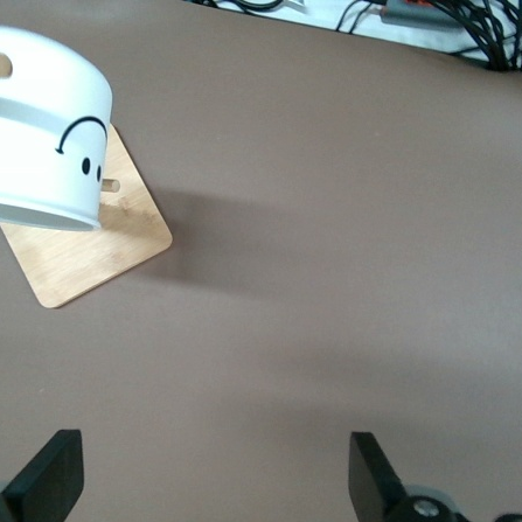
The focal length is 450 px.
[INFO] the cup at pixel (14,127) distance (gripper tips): 17.6 cm.
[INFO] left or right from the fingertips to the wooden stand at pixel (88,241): Left.
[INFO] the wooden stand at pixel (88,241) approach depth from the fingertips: 33.6 cm.
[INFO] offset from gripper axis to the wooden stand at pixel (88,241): Left by 16.0 cm and up by 8.1 cm.
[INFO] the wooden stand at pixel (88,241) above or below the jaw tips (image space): Above.
